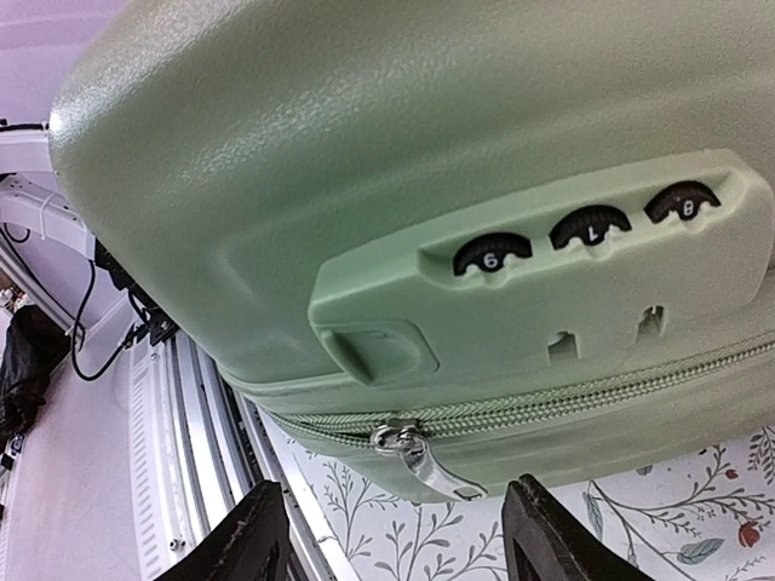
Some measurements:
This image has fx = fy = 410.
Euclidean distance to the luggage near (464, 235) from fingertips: 69 mm
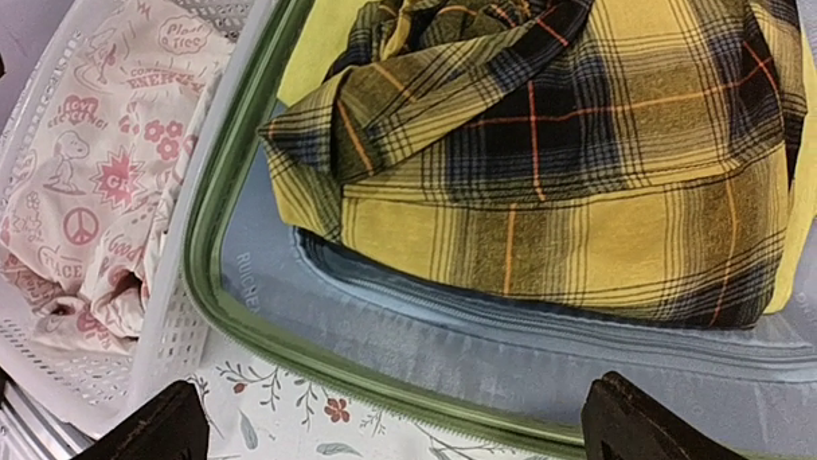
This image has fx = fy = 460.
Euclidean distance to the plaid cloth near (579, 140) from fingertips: 133 mm
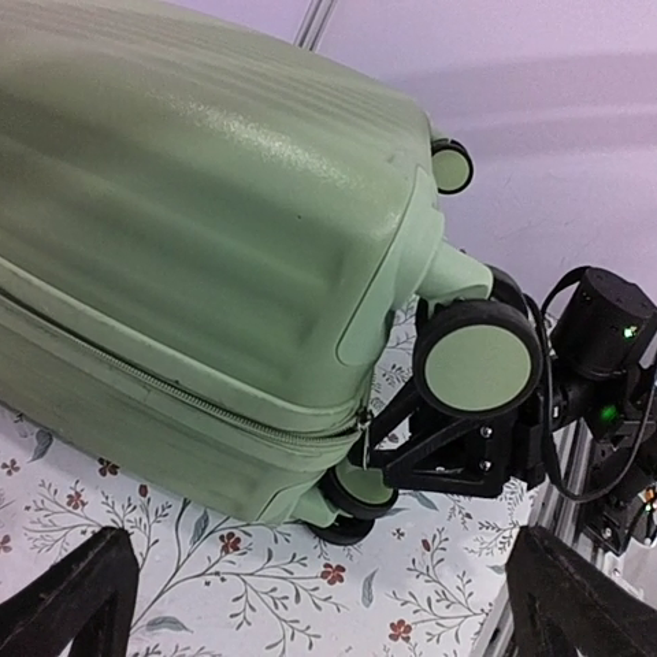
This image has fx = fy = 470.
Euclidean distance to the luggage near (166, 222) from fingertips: 130 mm
